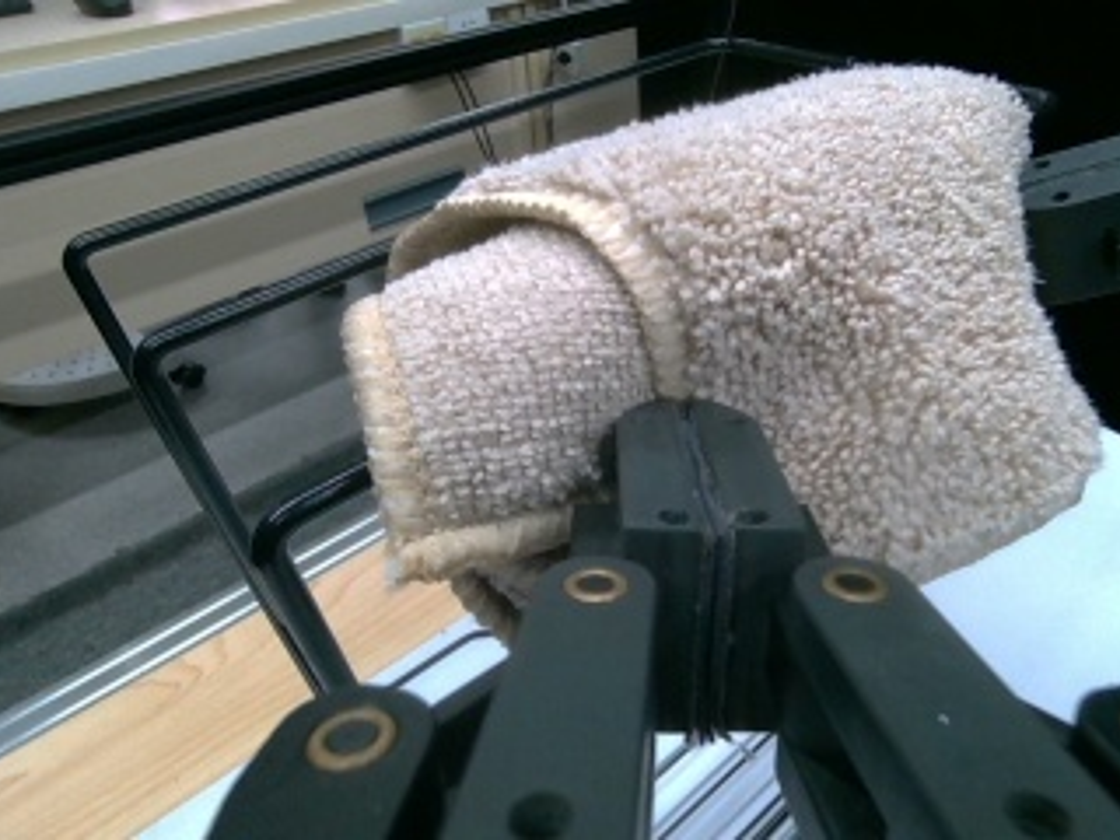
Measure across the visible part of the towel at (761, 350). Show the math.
Real size ~ 11.5 cm
Edge pixels: (366, 440), (1032, 290)
Size in the image = sqrt((1032 - 366)**2 + (440 - 290)**2) = 683 px
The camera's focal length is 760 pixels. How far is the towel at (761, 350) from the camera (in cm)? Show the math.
Depth = focal length * real size / size in the image = 760 * 11.5 / 683 = 12.8 cm
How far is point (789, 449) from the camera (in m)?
0.110
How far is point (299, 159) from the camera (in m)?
1.252
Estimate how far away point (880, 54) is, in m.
1.236
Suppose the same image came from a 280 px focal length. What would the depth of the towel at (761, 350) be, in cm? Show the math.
Depth = focal length * real size / size in the image = 280 * 11.5 / 683 = 4.7 cm
